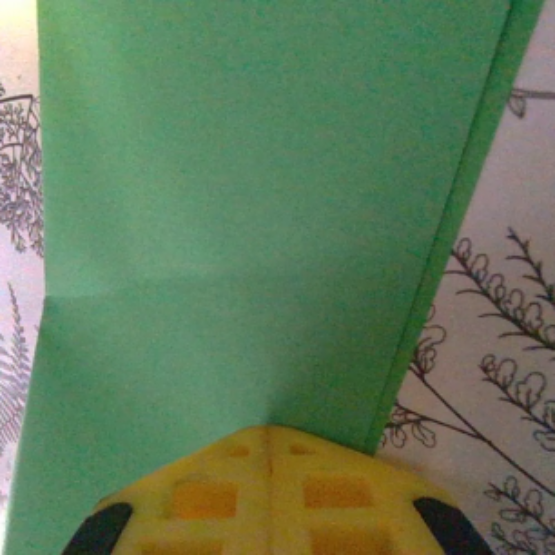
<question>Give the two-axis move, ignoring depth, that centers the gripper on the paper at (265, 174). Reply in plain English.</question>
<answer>0.2 cm to the left and 5.5 cm up.</answer>
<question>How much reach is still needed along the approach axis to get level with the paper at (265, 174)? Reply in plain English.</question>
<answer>The paper at (265, 174) is 0.6 cm ahead.</answer>
